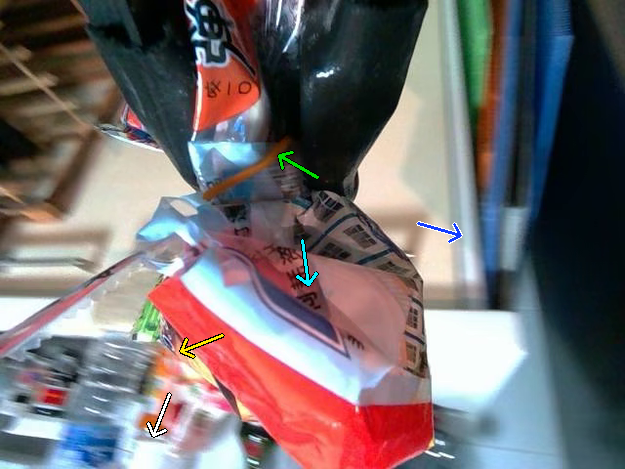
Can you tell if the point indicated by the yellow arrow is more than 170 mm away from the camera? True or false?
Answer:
False.
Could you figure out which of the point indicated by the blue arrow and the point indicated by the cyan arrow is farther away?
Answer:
The point indicated by the blue arrow is the farther one.
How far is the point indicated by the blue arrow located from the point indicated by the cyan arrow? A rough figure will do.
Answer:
Close to 393 mm.
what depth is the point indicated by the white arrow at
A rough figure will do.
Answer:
Looks like 473 mm.
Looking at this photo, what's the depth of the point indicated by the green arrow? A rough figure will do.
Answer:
Estimated at 68 mm.
